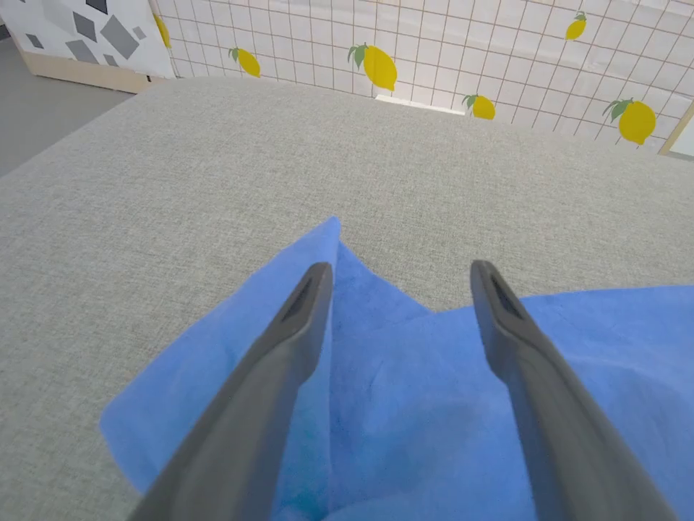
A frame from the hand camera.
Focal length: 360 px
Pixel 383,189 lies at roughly 24.1 cm from the camera.
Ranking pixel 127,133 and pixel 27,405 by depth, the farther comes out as pixel 127,133.
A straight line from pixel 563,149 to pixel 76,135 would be 41.9 cm long.
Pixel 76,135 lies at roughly 30.8 cm from the camera.
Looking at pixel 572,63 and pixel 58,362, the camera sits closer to pixel 58,362.
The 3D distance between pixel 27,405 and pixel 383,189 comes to 20.9 cm.
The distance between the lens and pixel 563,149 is 29.6 cm.
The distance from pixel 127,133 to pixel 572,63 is 78.2 cm.
